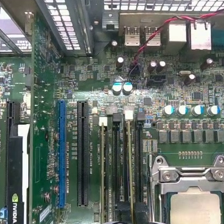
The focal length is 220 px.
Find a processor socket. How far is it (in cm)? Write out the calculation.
Position in the image: (194, 199)
Endpoints: (170, 210), (220, 211)
Apparent span = √((220 − 170)² + (211 − 210)²) = 50 px
Real span ≈ 4.4 cm
Distance = focal length × real span ÷ apparent span = 220 × 4.4 ÷ 50 = 19.4 cm
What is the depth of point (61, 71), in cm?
19.8
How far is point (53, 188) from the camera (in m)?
0.164
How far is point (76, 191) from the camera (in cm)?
19.1
